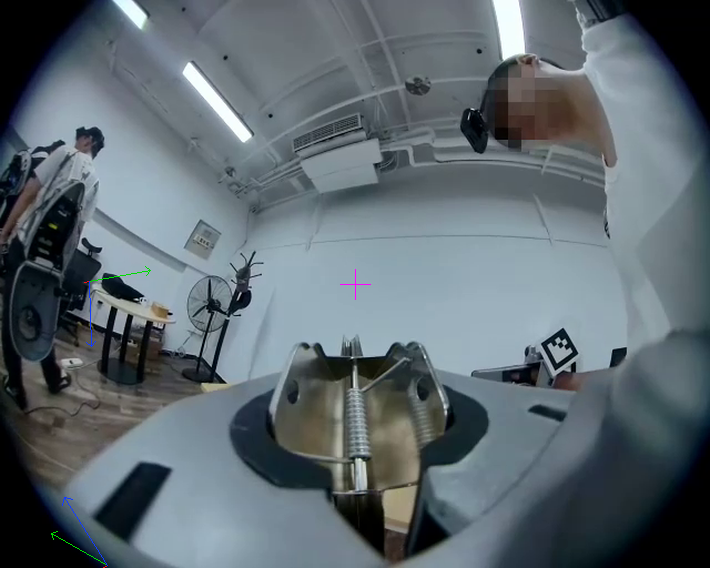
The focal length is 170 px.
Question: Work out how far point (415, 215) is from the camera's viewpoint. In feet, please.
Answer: 5.5 ft.

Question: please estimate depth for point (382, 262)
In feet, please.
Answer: It's about 5.3 ft away.

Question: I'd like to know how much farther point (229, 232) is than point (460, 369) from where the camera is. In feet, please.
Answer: Around 5.5 ft, I think.

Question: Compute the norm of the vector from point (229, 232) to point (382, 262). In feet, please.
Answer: roughly 9.8 ft

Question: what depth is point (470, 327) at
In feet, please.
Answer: That's 3.6 ft.

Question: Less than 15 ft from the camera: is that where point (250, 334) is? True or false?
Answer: True

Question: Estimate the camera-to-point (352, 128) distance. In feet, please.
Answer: Its depth is about 4.4 ft.

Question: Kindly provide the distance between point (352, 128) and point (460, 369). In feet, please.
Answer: About 7.6 ft, straight-line.

